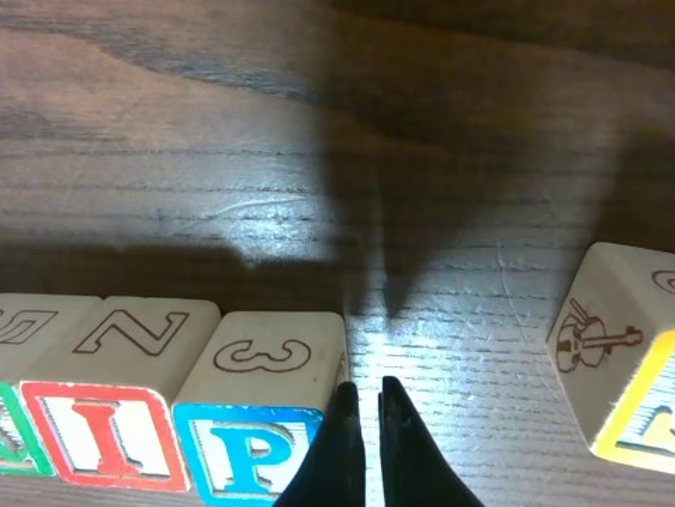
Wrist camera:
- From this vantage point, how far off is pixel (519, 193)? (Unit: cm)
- 9.0 centimetres.
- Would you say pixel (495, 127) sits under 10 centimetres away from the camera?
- Yes.
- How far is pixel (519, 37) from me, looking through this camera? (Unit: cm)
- 7.8 centimetres.
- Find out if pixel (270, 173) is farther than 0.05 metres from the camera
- Yes.
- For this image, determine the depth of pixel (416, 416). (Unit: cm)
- 7.5 centimetres.
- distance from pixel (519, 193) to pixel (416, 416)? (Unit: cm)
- 4.8 centimetres.
